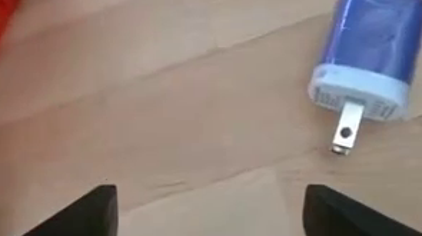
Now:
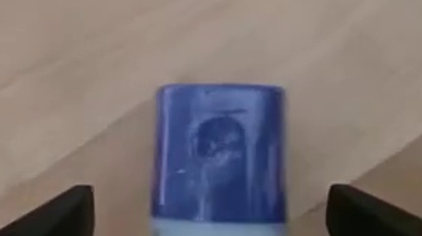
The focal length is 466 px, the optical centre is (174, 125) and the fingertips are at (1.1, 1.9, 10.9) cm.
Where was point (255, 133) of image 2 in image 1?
[405, 24]
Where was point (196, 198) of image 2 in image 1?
[356, 55]
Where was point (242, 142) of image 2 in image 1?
[395, 27]
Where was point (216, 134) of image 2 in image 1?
[379, 19]
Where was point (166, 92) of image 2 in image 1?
out of view
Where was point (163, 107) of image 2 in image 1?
out of view
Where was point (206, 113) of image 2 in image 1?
[376, 5]
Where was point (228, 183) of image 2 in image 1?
[379, 50]
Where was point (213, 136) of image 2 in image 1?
[377, 20]
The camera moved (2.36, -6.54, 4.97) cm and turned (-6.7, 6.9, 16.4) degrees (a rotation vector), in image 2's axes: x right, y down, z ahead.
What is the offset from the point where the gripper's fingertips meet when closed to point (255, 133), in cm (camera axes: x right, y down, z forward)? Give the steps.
Same point in image 1: (405, 24)
Lens distortion: small
Without the rotation = (405, 24) rotated by (6.7, -6.9, -16.4) degrees = (302, -82)
Parallax in y = -82 - 133 = -215 px
Pixels from centre = -82 - 125 = -207 px
Depth = (focal length * move down - pixels from centre * move ahead) / parallax = (466 * (-6.54) - (-207) * 4.97) / (-215) = (-3047.64 - (-1028.79)) / (-215) = -2018.85 / (-215) = 9.4 cm
Right of the camera = (x - centre x) * depth / focal length = (255 - 174) * 9.4 / 466 = 1.6 cm
Down from the camera = (y - centre y) * depth / focal length = (133 - 125) * 9.4 / 466 = 0.2 cm
From the fingertips = (right, down, depth) - fingertips = (1.6, 0.2, 9.4) - (1.1, 1.9, 10.9) = (0.5, -1.7, -1.5) cm
Between the fingers? no
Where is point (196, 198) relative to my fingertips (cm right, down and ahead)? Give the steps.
Same point in image 1: (356, 55)
Lens distortion: small
Without the rotation = (356, 55) rotated by (6.7, -6.9, -16.4) degrees = (265, -39)
Parallax in y = -39 - 198 = -237 px
Pixels from centre = -39 - 125 = -164 px
Depth = (focal length * move down - pixels from centre * move ahead) / parallax = (466 * (-6.54) - (-164) * 4.97) / (-237) = (-3047.64 - (-815.08)) / (-237) = -2232.56 / (-237) = 9.4 cm
Right of the camera = (x - centre x) * depth / focal length = (196 - 174) * 9.4 / 466 = 0.4 cm
Down from the camera = (y - centre y) * depth / focal length = (198 - 125) * 9.4 / 466 = 1.5 cm
From the fingertips = (right, down, depth) - fingertips = (0.4, 1.5, 9.4) - (1.1, 1.9, 10.9) = (-0.7, -0.4, -1.5) cm
Between the fingers? yes
